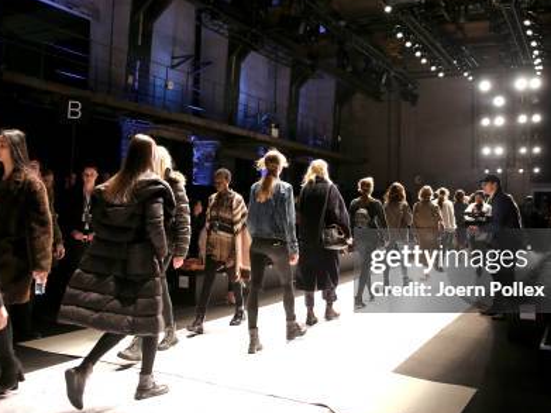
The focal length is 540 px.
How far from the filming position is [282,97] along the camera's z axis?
18.2 metres

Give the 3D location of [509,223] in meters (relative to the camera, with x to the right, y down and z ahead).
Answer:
(2.48, 0.17, 5.73)

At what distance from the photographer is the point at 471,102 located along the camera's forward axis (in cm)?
1930

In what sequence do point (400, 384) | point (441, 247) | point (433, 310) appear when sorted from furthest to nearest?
1. point (441, 247)
2. point (433, 310)
3. point (400, 384)

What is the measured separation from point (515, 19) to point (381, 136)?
32.2 ft

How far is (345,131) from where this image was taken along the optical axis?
21.3 m

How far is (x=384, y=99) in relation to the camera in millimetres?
20891

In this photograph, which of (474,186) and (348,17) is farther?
(474,186)

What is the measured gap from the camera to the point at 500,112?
61.0ft

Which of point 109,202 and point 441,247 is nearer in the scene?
point 109,202

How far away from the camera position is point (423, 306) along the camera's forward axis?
21.6ft

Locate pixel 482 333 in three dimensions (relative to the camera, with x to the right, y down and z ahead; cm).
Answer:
(196, 119, 517)

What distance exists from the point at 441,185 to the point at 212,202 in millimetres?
15874

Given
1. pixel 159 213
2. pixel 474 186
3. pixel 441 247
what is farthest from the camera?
pixel 474 186

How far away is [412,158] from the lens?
799 inches

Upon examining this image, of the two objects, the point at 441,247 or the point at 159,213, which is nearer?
the point at 159,213

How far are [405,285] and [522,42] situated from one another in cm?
820

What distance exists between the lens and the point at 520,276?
5766 millimetres

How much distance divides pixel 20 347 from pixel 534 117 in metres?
17.7

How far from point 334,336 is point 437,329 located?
112 cm

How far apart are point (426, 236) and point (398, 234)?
64 cm

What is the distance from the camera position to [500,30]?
1232 cm

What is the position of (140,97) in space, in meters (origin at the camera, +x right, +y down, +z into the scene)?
(-3.22, -2.59, 12.71)
